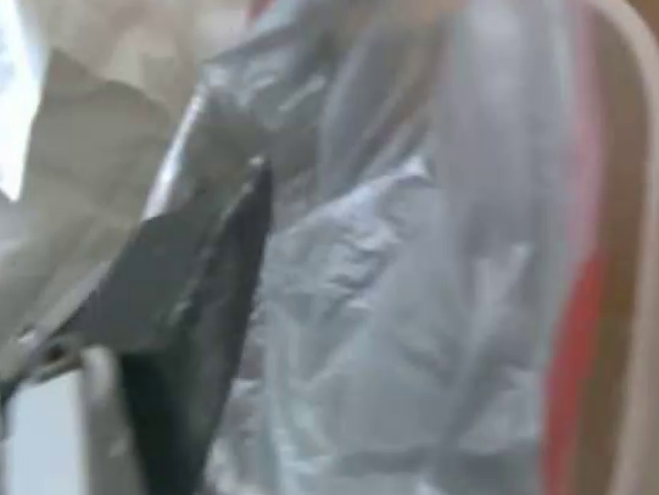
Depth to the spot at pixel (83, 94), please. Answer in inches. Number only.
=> 15.4
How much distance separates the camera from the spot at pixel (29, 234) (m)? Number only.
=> 0.415
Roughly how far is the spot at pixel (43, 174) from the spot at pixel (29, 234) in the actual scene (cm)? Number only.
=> 3.0
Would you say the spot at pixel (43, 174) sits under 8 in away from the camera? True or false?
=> False
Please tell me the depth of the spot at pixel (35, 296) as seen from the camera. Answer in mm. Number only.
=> 430
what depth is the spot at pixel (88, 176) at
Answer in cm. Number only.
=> 42.5
